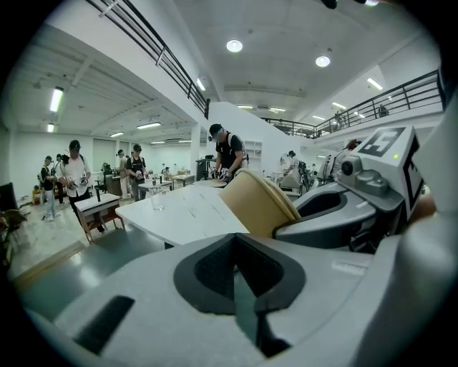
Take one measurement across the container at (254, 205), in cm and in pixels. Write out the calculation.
True size ≈ 5.9 cm
Edges: (240, 220), (279, 187)
Apparent size = √((279 − 240)² + (220 − 187)²) = 51 px
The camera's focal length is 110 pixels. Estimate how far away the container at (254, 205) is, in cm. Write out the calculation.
Distance = focal length × true size / apparent size = 110 × 5.9 / 51 = 12.7 cm
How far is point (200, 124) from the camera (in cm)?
349.8
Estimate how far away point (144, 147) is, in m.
5.59
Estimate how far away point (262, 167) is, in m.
4.14
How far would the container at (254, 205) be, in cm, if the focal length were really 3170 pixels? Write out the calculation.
Distance = focal length × true size / apparent size = 3170 × 5.9 / 51 = 366.7 cm
